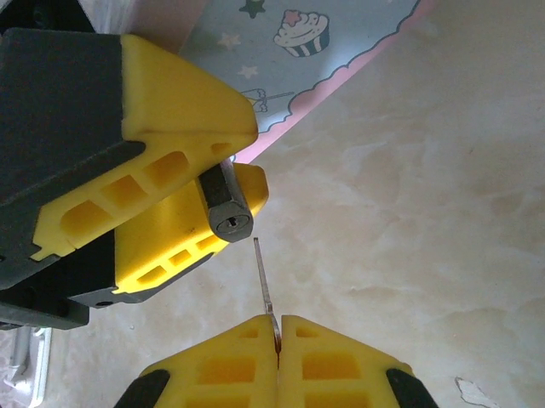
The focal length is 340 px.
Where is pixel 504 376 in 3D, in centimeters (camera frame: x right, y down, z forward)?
(7.7, 5.6, 11.0)

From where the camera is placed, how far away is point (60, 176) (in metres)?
0.07

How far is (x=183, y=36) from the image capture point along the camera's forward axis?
0.304 ft

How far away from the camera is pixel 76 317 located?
119 millimetres

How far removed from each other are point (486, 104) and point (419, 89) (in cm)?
2.8

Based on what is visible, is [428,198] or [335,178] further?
[335,178]

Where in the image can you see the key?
[262, 276]

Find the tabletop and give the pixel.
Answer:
[426,213]

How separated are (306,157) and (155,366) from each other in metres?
0.13

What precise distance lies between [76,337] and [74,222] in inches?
11.81

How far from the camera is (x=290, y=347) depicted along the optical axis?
0.07 meters

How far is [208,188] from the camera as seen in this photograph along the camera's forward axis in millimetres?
91

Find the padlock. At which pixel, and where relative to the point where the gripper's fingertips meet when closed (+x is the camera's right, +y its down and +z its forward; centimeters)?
(227, 206), offset (-1.3, -3.5, -0.3)

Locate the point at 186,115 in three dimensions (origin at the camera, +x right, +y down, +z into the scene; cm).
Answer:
(-2.1, -2.2, 8.0)

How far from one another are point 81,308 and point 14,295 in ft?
0.11

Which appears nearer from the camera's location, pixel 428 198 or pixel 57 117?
pixel 57 117

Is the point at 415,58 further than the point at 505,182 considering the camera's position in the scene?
Yes

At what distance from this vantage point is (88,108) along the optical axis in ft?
0.24

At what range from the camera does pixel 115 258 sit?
10.7 cm

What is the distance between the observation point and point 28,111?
0.229ft
